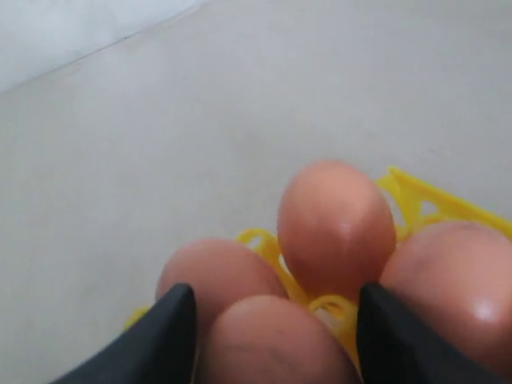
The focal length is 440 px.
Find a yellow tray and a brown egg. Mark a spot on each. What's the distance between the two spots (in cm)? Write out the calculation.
Yellow tray: pixel (413, 196), depth: about 23.7 cm
Brown egg: pixel (336, 228), depth: about 13.7 cm
Gap in the image plane: about 5.5 cm
Depth gap = 23.7 - 13.7 = 10.0 cm
Distance = sqrt(gap in the image plane^2 + depth gap^2) = sqrt(5.5^2 + 10.0^2) = 11.4 cm
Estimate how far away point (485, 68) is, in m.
0.310
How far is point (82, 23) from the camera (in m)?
0.572
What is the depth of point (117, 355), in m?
0.081
